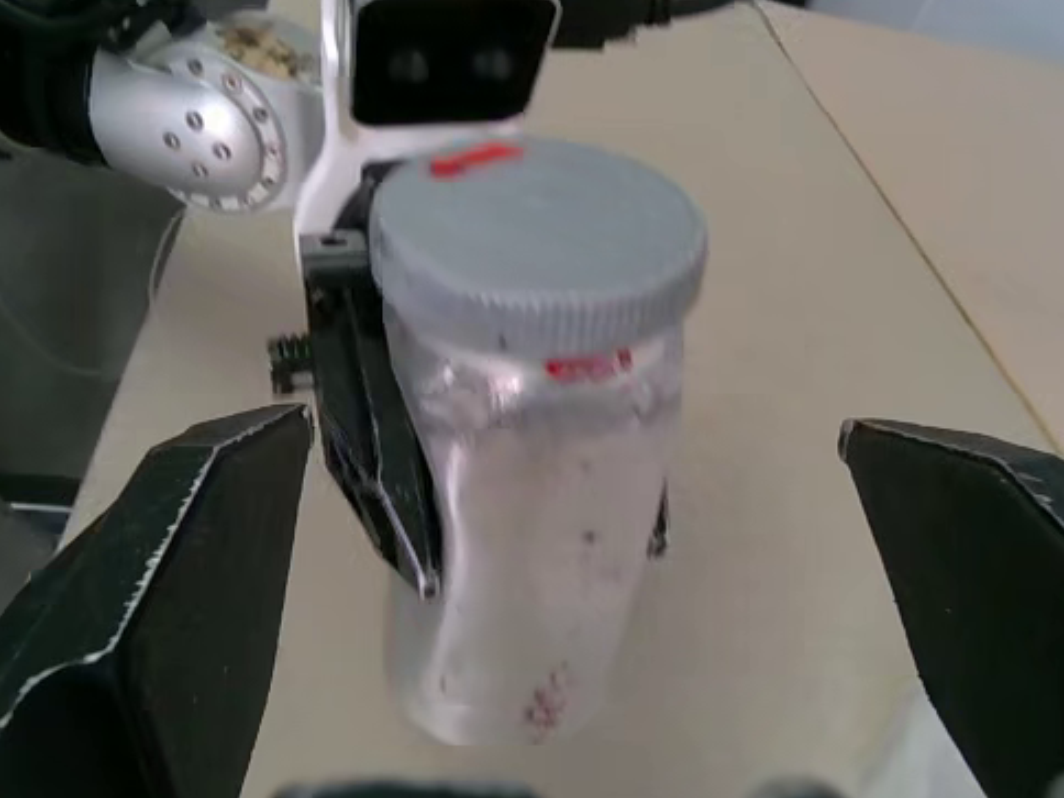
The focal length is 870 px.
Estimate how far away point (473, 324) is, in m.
0.117
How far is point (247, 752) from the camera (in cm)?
7.8
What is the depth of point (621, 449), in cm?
13.2
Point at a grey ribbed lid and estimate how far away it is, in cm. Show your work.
Position in the image: (550, 249)
Edges: (372, 248), (704, 248)
Size in the image = 704 - 372 = 332 px
Actual size: about 4.8 cm
Distance from the camera = focal length * actual size / size in the image = 870 * 4.8 / 332 = 12.6 cm
